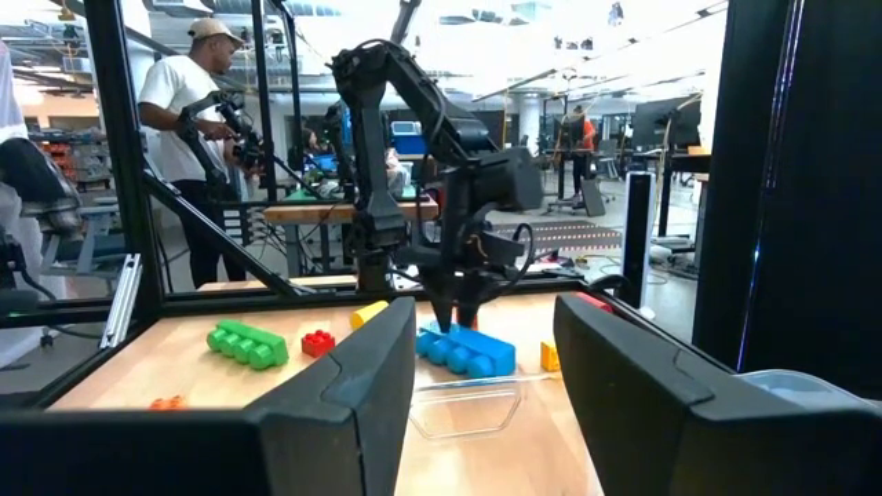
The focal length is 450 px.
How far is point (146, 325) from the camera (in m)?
0.735
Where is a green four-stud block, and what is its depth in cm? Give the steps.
Pixel: (245, 343)
Edge pixels: (242, 363), (254, 328)
Apparent size = √((254 - 242)² + (363 - 328)²) = 37 px
Real size ≈ 5.0 cm
Depth = focal length × real size / apparent size = 450 × 5.0 / 37 = 60.8 cm
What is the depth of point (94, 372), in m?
0.580
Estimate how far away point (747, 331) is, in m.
2.008
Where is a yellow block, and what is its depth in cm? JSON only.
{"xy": [546, 360], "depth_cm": 54.0}
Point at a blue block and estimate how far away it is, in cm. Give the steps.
Pixel: (476, 356)
Edge pixels: (458, 374), (473, 331)
Apparent size = √((473 - 458)² + (374 - 331)²) = 46 px
Real size ≈ 5.5 cm
Depth = focal length × real size / apparent size = 450 × 5.5 / 46 = 53.8 cm
